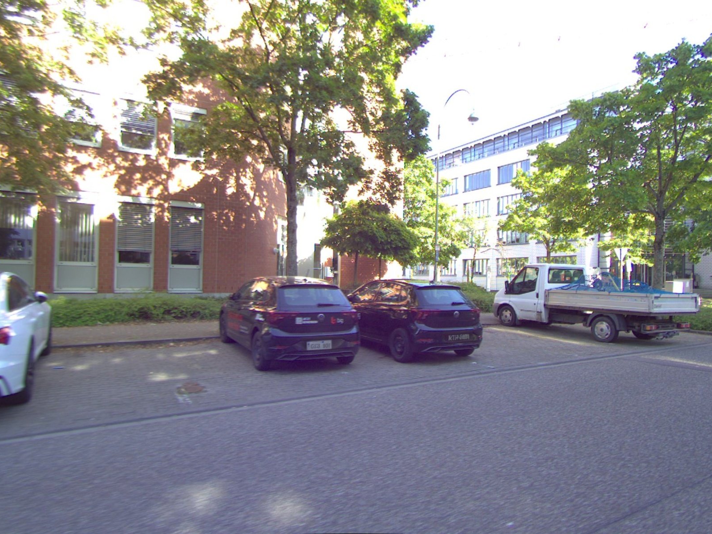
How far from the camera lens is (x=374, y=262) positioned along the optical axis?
27422mm

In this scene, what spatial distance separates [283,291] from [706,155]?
1697 centimetres

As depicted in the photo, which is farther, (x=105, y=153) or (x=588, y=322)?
(x=105, y=153)

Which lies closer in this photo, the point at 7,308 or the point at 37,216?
the point at 7,308

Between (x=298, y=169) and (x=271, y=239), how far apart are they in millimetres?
9094

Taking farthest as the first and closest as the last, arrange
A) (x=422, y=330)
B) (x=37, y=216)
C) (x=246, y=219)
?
(x=246, y=219) → (x=37, y=216) → (x=422, y=330)

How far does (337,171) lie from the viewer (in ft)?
34.2

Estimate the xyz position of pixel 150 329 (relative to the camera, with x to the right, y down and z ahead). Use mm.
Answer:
(-4533, 1317, 9647)

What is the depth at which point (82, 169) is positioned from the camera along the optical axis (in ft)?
49.2

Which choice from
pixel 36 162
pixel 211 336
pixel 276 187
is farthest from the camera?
pixel 276 187

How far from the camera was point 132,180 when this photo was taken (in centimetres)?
1576

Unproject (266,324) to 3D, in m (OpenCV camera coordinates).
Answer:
(-1.34, 0.84, 6.59)

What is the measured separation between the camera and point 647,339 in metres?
10.9

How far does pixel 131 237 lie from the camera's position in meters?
15.8

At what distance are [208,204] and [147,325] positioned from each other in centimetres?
780

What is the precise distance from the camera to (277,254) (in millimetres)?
20913

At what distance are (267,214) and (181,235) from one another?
364 centimetres

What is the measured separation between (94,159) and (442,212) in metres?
22.1

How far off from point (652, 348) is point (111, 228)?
16.4 metres

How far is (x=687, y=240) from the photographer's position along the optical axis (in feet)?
101

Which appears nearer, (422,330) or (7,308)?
(7,308)

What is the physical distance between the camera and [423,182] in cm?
3230

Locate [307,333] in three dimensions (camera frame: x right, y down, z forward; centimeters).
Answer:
(-75, 98, 670)
